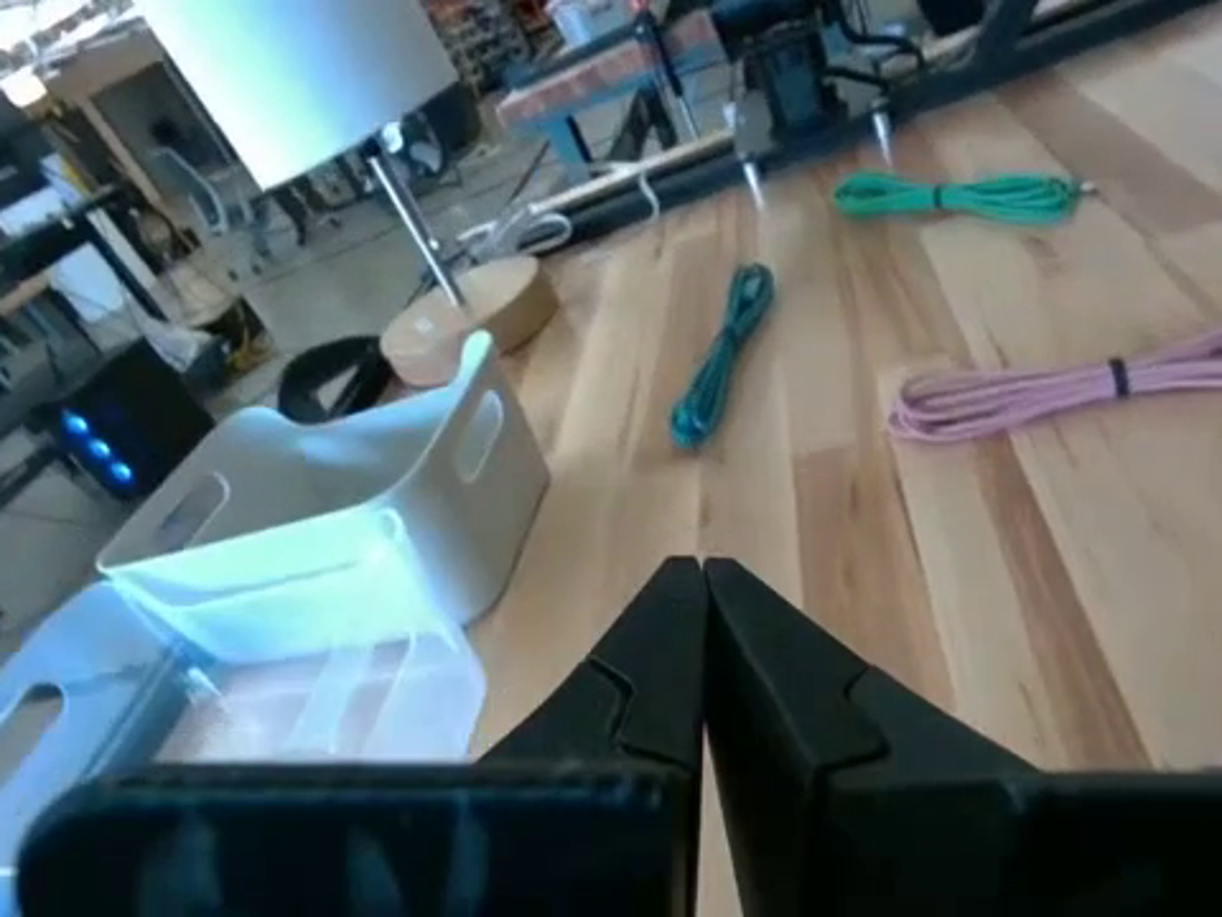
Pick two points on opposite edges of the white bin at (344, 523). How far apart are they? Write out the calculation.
Physical span ≈ 20.3 cm
Edges: (126, 591), (540, 456)
Span in pixels = sqrt((540 - 126)^2 + (591 - 456)^2) = 435 px
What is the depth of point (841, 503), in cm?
33.9
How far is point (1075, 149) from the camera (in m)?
0.501
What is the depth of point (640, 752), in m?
0.060
